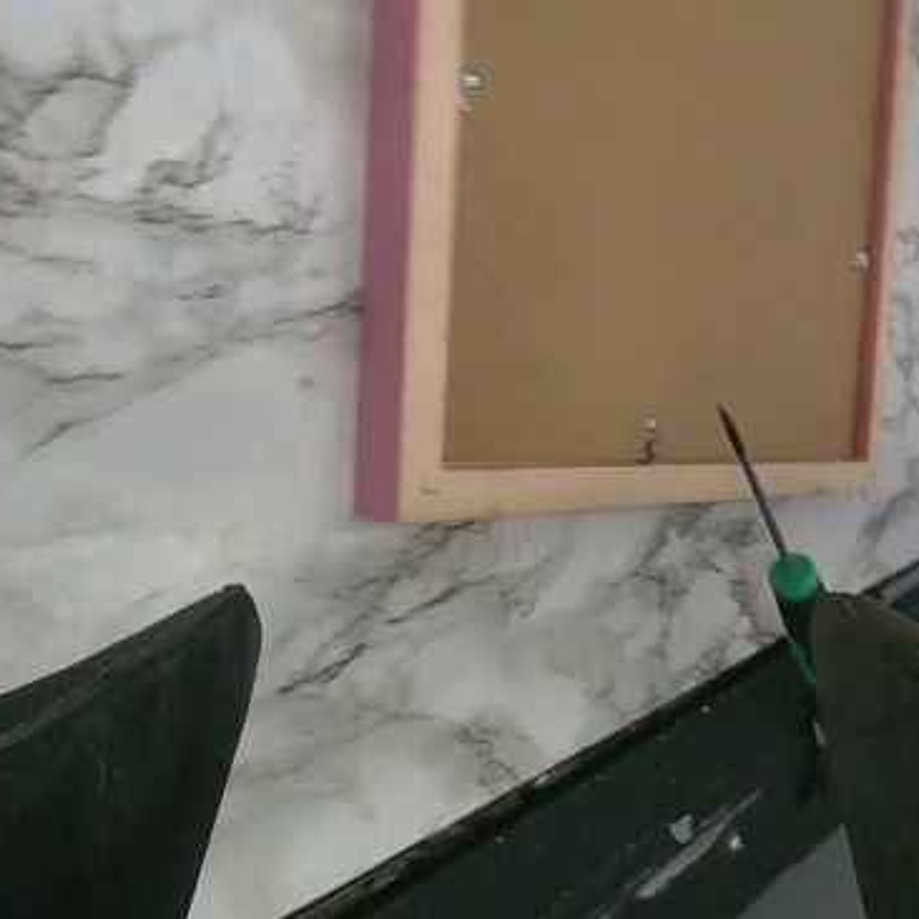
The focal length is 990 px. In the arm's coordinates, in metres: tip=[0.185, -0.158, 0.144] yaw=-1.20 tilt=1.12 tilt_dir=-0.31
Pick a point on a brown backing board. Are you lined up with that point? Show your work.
Brown backing board: pixel (666, 144)
Spot straight below the gripper: (114, 541)
Gap right in the picture ≈ 0.206 m
Gap up in the picture ≈ 0.127 m
Picture right, in the arm's axes = (cos(yaw), sin(yaw)) = (cos(-1.20), sin(-1.20)) = (0.362, -0.932)
Picture up, in the arm's axes = (-sin(yaw), cos(yaw)) = (0.932, 0.362)
Move = gap right × picture right + gap up × picture up = 0.206 × (0.362, -0.932) + 0.127 × (0.932, 0.362) = (0.193, -0.146) m
New position = tip + move = (0.185, -0.158) + (0.193, -0.146) = (0.378, -0.304) m
Distance to move = √(0.193² + (-0.146)²) = 0.242 m
Lined up (within 0.02 m)? 0.242 ≥ 0.02, so no
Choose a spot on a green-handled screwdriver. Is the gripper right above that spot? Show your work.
Green-handled screwdriver: pixel (794, 581)
Spot straight below the gripper: (114, 541)
Gap right in the picture ≈ 0.071 m
Gap up in the picture ≈ -0.005 m
Picture right, in the arm's axes = (cos(yaw), sin(yaw)) = (cos(-1.20), sin(-1.20)) = (0.362, -0.932)
Picture up, in the arm's axes = (-sin(yaw), cos(yaw)) = (0.932, 0.362)
Move = gap right × picture right + gap up × picture up = 0.071 × (0.362, -0.932) + (-0.005) × (0.932, 0.362) = (0.021, -0.068) m
New position = tip + move = (0.185, -0.158) + (0.021, -0.068) = (0.206, -0.226) m
Distance to move = √(0.021² + (-0.068)²) = 0.071 m
Lined up (within 0.02 m)? 0.071 ≥ 0.02, so no
